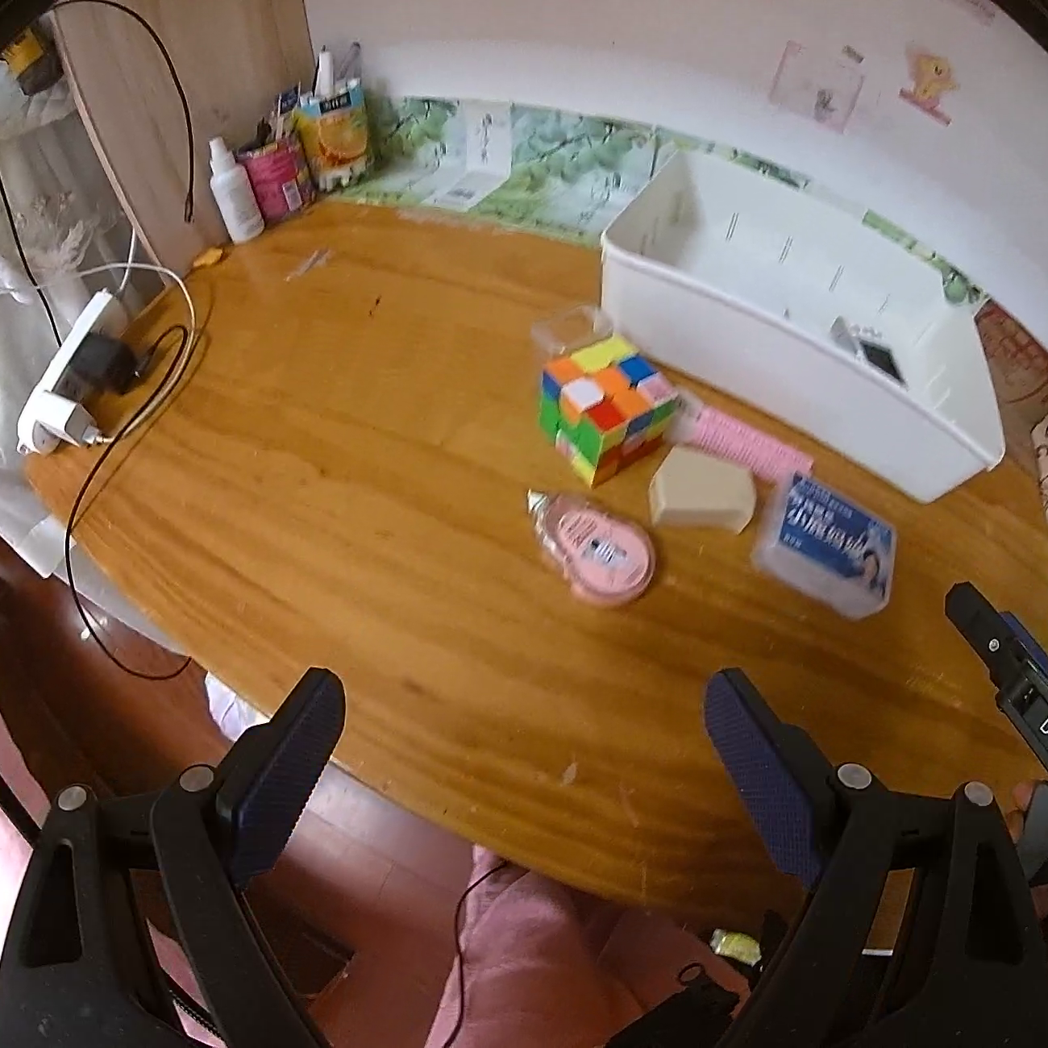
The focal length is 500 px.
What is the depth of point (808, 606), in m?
0.259
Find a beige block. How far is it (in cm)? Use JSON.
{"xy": [694, 489], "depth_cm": 26.1}
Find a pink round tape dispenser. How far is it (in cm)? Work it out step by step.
Pixel: (605, 555)
Edges: (534, 525), (649, 582)
Span in pixels = √((649 - 534)² + (582 - 525)²) = 128 px
Actual span ≈ 6.8 cm
Depth = focal length × actual span / span in pixels = 500 × 6.8 / 128 = 26.6 cm
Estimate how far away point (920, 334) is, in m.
0.353
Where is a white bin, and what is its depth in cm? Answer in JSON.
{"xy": [729, 274], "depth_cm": 38.1}
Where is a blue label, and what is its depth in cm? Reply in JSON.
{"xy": [824, 529], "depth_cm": 24.2}
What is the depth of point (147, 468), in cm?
29.8
